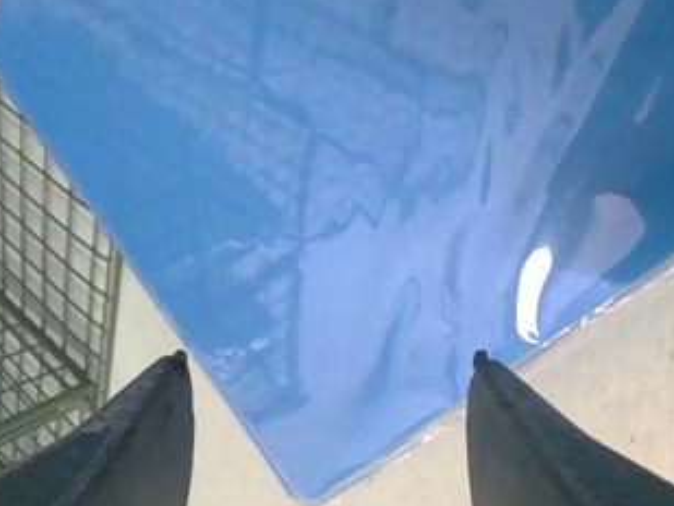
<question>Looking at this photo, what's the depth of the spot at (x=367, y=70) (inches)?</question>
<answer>I'd estimate 7 inches.</answer>
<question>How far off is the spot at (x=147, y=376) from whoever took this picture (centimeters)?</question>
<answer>I'd say 13 centimeters.</answer>
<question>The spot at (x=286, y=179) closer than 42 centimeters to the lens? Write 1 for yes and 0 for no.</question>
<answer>1</answer>
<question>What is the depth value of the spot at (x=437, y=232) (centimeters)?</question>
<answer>Depth: 18 centimeters.</answer>
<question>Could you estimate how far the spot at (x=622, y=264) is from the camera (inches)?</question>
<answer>Roughly 6 inches.</answer>
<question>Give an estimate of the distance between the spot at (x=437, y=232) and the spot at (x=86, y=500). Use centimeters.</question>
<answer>About 11 centimeters apart.</answer>
